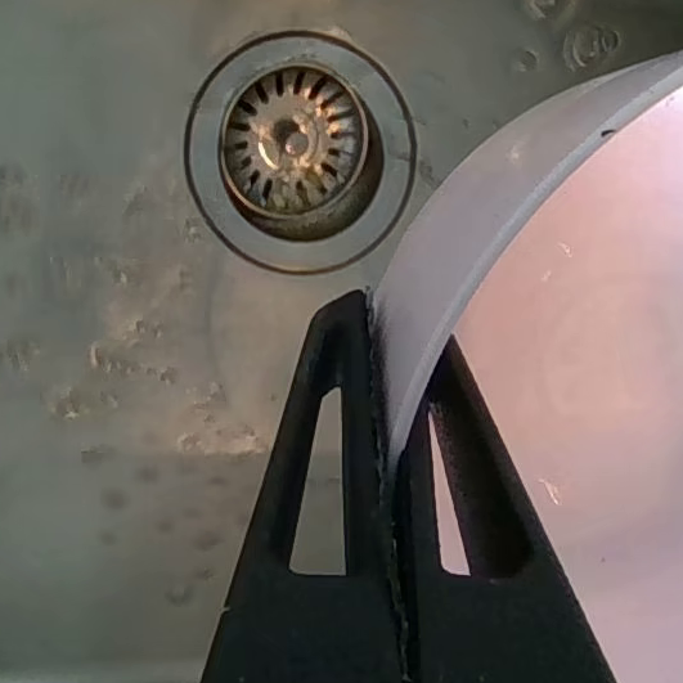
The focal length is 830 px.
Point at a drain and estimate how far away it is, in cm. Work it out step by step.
Pixel: (301, 129)
Edge pixels: (251, 43), (348, 262)
Size in the image = √((348 - 251)² + (262 - 43)²) = 240 px
Physical size ≈ 11.5 cm
Depth = focal length · physical size / size in the image = 830 · 11.5 / 240 = 39.8 cm
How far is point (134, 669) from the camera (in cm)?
41.5
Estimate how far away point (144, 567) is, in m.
0.415
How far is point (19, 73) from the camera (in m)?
0.371
